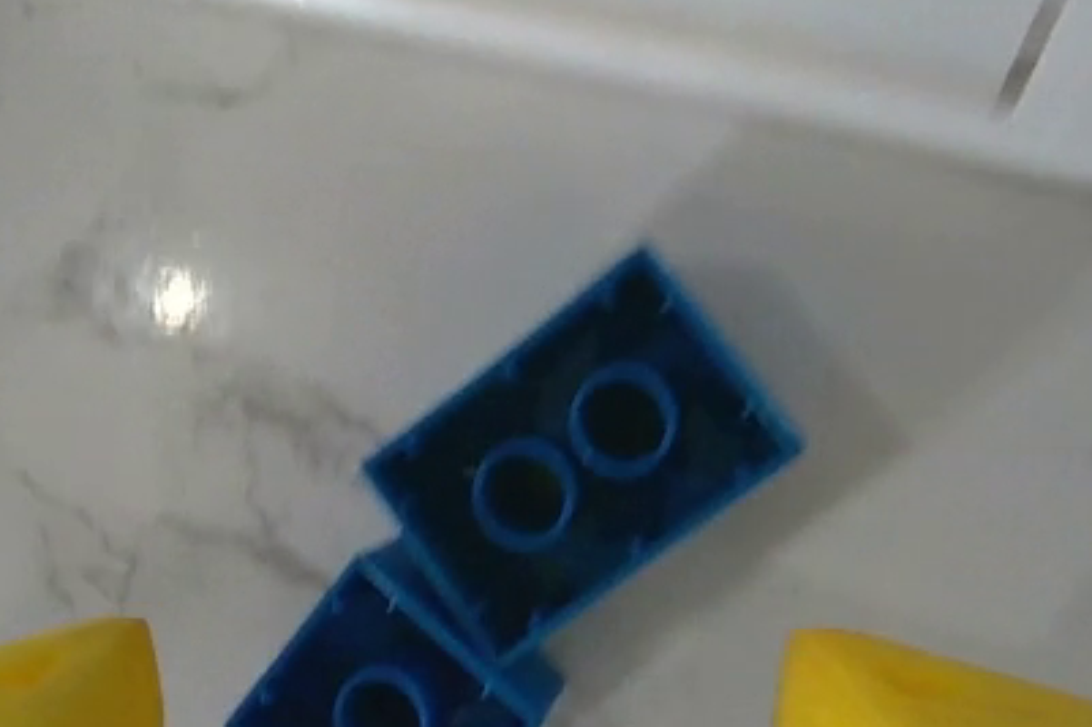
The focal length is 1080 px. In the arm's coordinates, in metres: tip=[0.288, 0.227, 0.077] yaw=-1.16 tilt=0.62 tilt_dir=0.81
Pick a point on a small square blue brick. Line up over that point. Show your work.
Small square blue brick: at (390, 717)
Where the gripper would land: (564, 598)
Gap right in the picture ≈ -0.025 m
Gap up in the picture ≈ -0.017 m
Picture right, in the arm's axes = (cos(yaw), sin(yaw)) = (cos(-1.16), sin(-1.16)) = (0.399, -0.917)
Picture up, in the arm's axes = (-sin(yaw), cos(yaw)) = (0.917, 0.399)
Move = gap right × picture right + gap up × picture up = -0.025 × (0.399, -0.917) + (-0.017) × (0.917, 0.399) = (-0.026, 0.016) m
Target = tip + move = (0.288, 0.227) + (-0.026, 0.016) = (0.262, 0.243) m
Length of the move = √((-0.026)² + 0.016²) = 0.031 m
Lined up to begin with (within 0.02 m)? 0.031 ≥ 0.02, so no
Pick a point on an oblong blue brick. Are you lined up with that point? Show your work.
Oblong blue brick: at (584, 445)
Where the gripper would land: (564, 598)
Gap right in the picture ≈ 0.003 m
Gap up in the picture ≈ 0.019 m
Picture right, in the arm's axes = (cos(yaw), sin(yaw)) = (cos(-1.16), sin(-1.16)) = (0.399, -0.917)
Picture up, in the arm's axes = (-sin(yaw), cos(yaw)) = (0.917, 0.399)
Move = gap right × picture right + gap up × picture up = 0.003 × (0.399, -0.917) + 0.019 × (0.917, 0.399) = (0.019, 0.005) m
Target = tip + move = (0.288, 0.227) + (0.019, 0.005) = (0.307, 0.232) m
Length of the move = √(0.019² + 0.005²) = 0.01965 m
Lined up (within 0.02 m)? 0.01965 < 0.02, so yes
